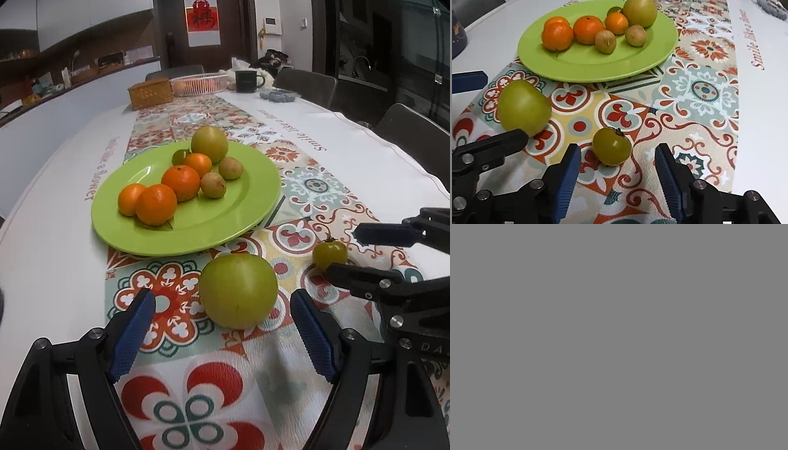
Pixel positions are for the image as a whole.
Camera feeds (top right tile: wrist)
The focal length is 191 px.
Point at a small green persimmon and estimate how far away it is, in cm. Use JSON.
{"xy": [611, 146], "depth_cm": 12.7}
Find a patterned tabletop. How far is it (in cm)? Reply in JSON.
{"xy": [702, 88], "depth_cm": 19.3}
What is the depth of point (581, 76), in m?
0.181
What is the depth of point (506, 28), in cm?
31.6
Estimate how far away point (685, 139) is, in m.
0.155
